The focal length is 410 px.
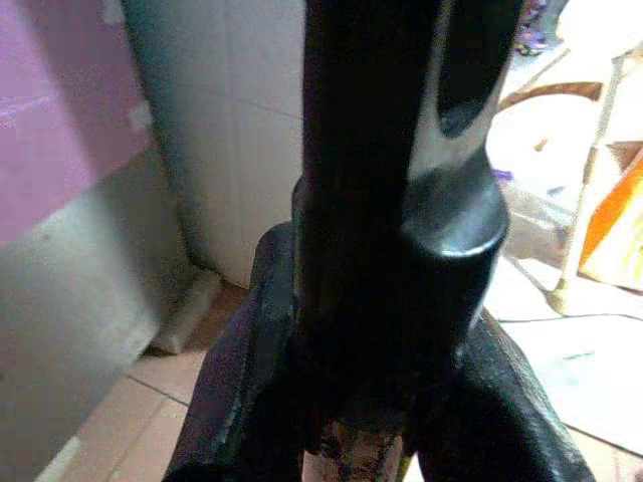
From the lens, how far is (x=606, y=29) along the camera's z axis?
86.8 cm

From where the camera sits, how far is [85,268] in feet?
1.885

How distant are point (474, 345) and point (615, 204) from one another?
1124mm

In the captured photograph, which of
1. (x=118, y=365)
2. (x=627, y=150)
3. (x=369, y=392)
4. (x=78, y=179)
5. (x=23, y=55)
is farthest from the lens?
(x=627, y=150)

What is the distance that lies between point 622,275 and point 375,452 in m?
1.255

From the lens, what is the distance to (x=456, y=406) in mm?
61

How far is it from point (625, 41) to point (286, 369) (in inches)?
42.19

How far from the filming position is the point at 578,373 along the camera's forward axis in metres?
0.896

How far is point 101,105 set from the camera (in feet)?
1.602

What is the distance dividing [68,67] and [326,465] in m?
0.501

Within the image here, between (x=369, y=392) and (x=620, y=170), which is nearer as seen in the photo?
(x=369, y=392)

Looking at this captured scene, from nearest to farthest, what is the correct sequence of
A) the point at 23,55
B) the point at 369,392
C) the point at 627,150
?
the point at 369,392 → the point at 23,55 → the point at 627,150

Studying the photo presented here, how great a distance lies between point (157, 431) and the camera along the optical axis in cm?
73.9

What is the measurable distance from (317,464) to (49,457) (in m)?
0.749

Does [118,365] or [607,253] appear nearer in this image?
[118,365]

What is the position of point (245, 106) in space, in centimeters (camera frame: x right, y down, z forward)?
(-12.0, -19.6, 61.3)

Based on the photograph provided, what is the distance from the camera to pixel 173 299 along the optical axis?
2.694ft

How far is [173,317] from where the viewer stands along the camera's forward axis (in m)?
0.831

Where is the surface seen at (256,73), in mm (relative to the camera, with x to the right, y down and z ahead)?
(-96, -227, 568)

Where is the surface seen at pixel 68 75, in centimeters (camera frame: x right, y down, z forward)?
(-27.3, -17.2, 43.5)

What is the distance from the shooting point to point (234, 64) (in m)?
0.572

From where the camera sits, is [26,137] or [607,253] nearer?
[26,137]

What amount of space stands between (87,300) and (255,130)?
1.160 ft
